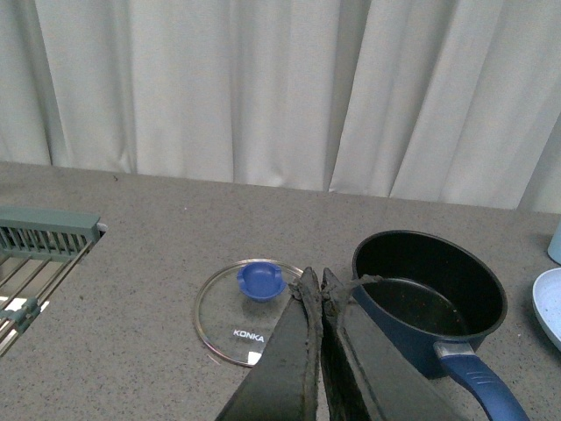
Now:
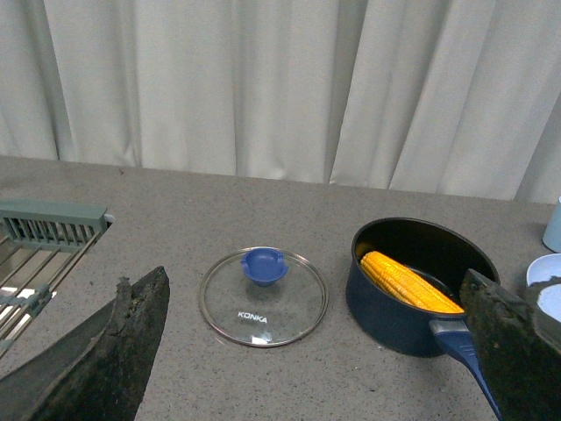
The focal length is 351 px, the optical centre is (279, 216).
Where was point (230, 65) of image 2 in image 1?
[227, 70]
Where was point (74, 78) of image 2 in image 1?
[68, 82]
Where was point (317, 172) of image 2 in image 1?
[317, 179]
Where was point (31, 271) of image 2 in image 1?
[22, 280]
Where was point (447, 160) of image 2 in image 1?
[449, 169]
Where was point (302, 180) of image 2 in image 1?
[301, 187]
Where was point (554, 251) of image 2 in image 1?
[559, 264]
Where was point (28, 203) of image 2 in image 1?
[18, 211]
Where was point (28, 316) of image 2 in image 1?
[14, 331]
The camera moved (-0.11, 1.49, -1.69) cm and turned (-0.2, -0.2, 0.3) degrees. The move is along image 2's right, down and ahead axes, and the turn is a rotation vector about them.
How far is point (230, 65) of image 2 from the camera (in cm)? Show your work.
Same point in image 1: (227, 70)
Lens distortion: small
With the camera's turn undone = (227, 70) rotated by (0.2, 0.2, -0.3) degrees = (227, 69)
Shift in y = 69 - 65 = 4 px, too small to triangulate
Depth ≈ 61.6 cm
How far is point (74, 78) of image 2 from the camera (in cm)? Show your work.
Same point in image 1: (68, 82)
Lens distortion: small
With the camera's turn undone = (68, 82) rotated by (0.2, 0.2, -0.3) degrees = (69, 82)
Shift in x = 69 - 74 = -5 px, too small to triangulate
Depth ≈ 63.9 cm
